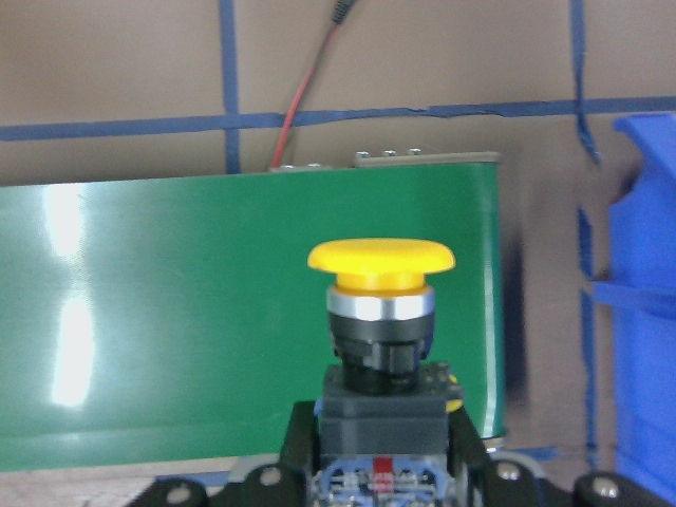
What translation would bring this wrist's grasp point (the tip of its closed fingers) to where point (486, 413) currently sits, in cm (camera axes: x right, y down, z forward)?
(6.8, 3.0, 10.8)

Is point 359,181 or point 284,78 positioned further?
point 284,78

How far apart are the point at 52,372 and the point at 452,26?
1.067ft

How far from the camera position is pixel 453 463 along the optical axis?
124 millimetres

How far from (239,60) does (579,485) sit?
31.1 cm

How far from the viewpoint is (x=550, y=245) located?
0.341 m

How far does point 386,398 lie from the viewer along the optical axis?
131mm

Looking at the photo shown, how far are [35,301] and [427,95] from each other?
26.9 cm

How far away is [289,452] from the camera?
0.124 m

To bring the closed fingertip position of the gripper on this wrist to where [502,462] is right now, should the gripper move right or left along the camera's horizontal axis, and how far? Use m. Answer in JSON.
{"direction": "right", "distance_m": 0.026}

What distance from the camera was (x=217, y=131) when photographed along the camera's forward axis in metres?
0.330

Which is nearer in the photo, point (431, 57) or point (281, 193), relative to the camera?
point (281, 193)

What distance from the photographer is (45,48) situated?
32.5 centimetres

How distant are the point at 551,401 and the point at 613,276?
9.7cm

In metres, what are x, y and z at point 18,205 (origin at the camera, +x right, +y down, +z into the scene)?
(-0.169, -0.025, 0.258)

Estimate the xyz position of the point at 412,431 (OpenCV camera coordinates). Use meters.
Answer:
(0.019, 0.047, 0.130)

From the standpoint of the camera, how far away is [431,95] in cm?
33.5

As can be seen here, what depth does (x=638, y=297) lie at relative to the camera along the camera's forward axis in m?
0.292

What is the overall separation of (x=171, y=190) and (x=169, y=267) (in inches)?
1.61

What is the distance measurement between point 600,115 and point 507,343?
171 millimetres

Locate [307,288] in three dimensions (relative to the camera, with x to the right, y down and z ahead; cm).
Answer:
(-1.8, 1.9, 26.7)

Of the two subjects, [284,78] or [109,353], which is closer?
[109,353]

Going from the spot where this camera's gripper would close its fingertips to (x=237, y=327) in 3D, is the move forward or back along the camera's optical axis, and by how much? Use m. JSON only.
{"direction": "forward", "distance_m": 0.106}

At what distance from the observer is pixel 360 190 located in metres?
0.264

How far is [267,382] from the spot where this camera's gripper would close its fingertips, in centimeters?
11.8
